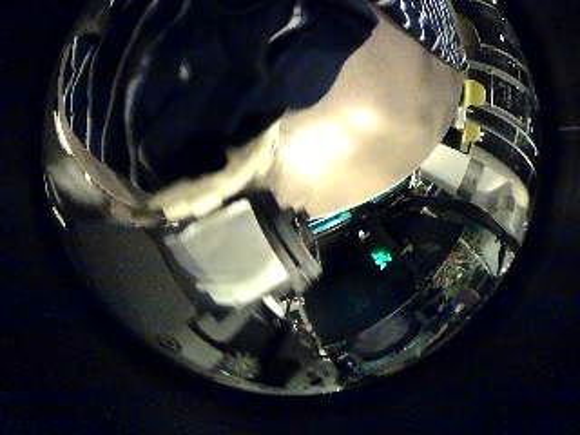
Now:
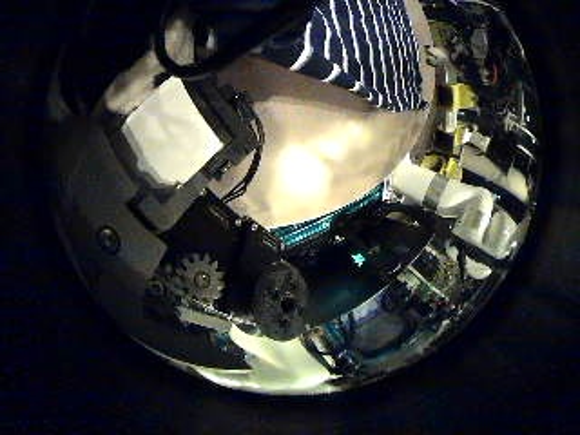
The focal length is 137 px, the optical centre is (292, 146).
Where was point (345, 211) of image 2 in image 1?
[373, 200]
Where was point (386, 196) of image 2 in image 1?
[414, 186]
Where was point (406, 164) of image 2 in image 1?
[442, 148]
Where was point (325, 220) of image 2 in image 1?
[347, 211]
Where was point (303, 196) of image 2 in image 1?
[345, 169]
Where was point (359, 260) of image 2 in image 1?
[382, 260]
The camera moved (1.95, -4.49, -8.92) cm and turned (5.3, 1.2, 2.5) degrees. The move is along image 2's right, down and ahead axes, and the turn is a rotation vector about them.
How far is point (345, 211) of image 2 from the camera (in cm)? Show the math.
In image 1: (373, 200)
Lens distortion: too large to triangulate
Estimated depth ≈ 31.2 cm
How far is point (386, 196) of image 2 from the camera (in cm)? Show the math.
In image 1: (414, 186)
Lens distortion: too large to triangulate
Estimated depth ≈ 35.3 cm
